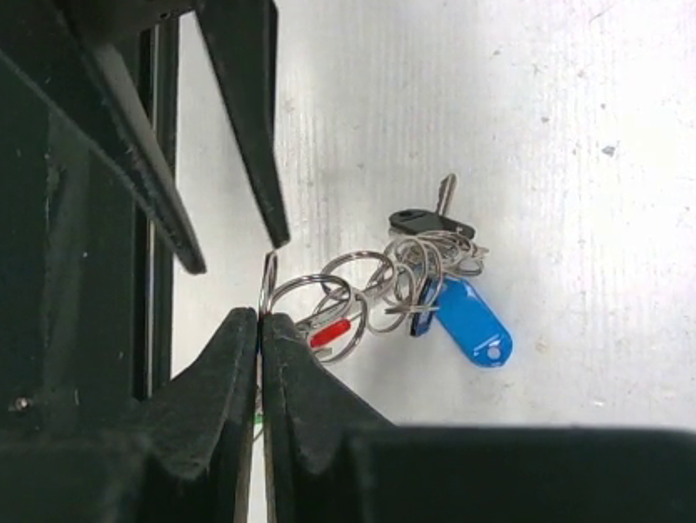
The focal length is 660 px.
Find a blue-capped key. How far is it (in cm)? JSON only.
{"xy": [466, 318], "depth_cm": 30.4}
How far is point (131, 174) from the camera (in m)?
0.167
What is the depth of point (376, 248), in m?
0.330
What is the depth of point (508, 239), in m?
0.308
